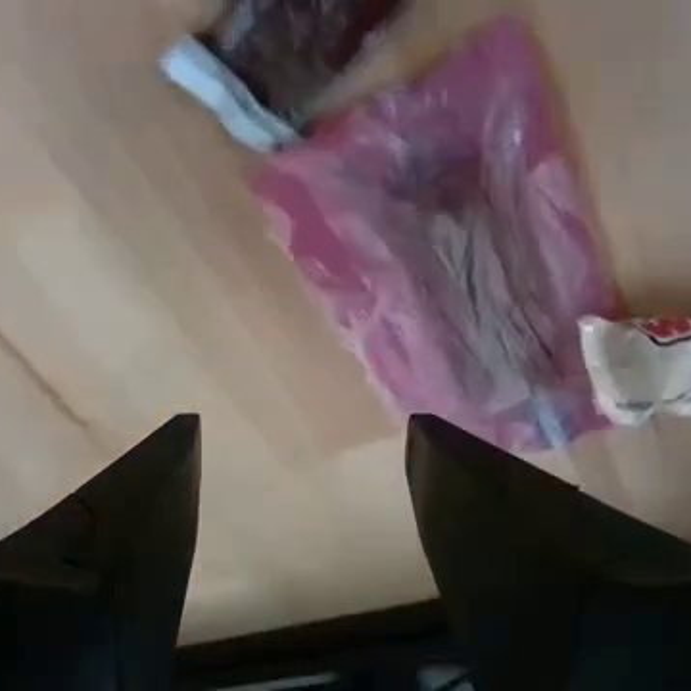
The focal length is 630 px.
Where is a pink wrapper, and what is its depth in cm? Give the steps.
Position in the image: (427, 208)
Opposite edges: (347, 342), (584, 203)
Apparent span = sqrt((584 - 347)^2 + (342 - 203)^2) = 275 px
Physical span: about 6.3 cm
Distance = focal length * physical span / apparent span = 630 * 6.3 / 275 = 14.4 cm
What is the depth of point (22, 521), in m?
0.233
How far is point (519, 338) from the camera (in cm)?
15.7
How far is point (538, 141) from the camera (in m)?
0.128
